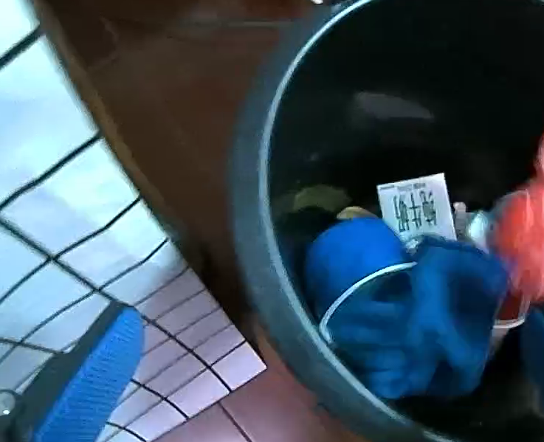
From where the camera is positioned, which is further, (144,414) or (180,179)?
(180,179)

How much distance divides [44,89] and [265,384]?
0.331m

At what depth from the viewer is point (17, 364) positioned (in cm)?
17.9

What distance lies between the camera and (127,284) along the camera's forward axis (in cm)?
19.2

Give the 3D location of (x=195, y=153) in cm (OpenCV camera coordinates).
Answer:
(-7.8, -6.7, 44.5)

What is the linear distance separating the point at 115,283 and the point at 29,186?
84mm

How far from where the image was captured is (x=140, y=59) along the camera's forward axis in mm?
487

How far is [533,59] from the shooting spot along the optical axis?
0.220 meters

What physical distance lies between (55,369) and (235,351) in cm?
27.8

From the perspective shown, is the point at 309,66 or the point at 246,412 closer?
the point at 309,66

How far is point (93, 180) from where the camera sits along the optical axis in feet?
0.406

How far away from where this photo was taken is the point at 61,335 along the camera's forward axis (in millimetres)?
187

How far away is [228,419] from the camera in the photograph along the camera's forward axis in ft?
1.188

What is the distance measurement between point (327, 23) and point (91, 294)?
0.506ft

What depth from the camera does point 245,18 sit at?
0.495 m

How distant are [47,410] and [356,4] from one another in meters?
0.193

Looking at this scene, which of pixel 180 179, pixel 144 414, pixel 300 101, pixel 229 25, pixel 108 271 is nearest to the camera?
pixel 108 271

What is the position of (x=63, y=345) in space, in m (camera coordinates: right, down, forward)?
(-0.103, 0.062, 0.198)

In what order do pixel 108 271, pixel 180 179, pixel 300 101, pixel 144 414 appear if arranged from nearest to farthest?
pixel 108 271 → pixel 300 101 → pixel 144 414 → pixel 180 179

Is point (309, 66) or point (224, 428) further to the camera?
point (224, 428)

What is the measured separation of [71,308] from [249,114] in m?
0.109

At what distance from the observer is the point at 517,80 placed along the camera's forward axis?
239mm

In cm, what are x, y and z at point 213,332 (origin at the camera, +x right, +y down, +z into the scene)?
(-4.3, 8.0, 31.5)
